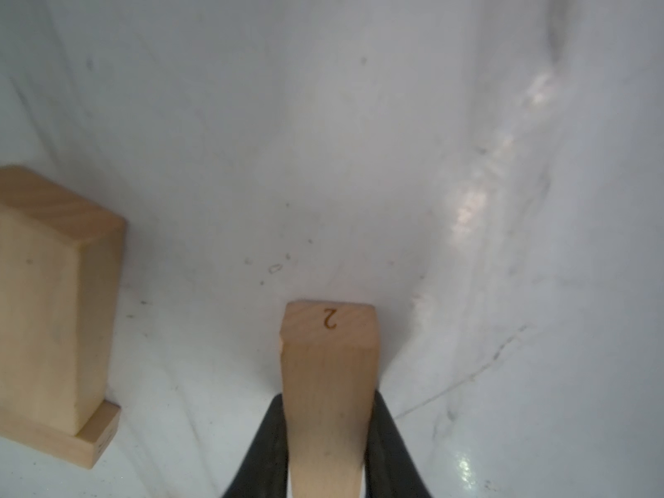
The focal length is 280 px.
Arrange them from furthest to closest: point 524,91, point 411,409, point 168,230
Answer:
point 411,409 > point 168,230 > point 524,91

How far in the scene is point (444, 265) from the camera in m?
0.069

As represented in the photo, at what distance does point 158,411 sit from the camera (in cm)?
11.4

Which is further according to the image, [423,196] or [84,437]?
[84,437]

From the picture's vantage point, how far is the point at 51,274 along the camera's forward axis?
66 mm

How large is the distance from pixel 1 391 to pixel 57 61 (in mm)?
108

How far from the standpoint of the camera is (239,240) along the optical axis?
2.85 inches

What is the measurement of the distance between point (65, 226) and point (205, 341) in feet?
0.159

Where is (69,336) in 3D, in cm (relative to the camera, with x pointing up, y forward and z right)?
(-2.2, 7.6, -7.3)

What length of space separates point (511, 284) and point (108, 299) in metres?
0.110

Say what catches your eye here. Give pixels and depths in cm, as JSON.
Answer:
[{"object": "plain wood block", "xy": [327, 380], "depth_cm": 7.0}]

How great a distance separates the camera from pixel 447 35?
4.9 centimetres

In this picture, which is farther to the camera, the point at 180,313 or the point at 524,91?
the point at 180,313

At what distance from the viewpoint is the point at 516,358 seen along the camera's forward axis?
0.080 meters

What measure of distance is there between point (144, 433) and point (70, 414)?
0.036 m

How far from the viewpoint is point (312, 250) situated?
2.81 inches

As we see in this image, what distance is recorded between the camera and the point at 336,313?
7.4cm

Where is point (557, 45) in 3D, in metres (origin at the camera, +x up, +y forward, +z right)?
(0.033, 0.048, 0.039)
